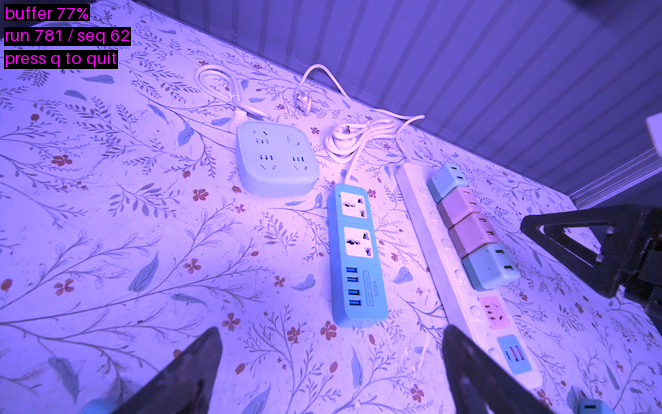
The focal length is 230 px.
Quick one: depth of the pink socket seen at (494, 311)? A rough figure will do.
I'd say 11 inches.
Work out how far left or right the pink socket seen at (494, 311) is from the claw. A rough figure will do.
Should be 8 inches to the right.
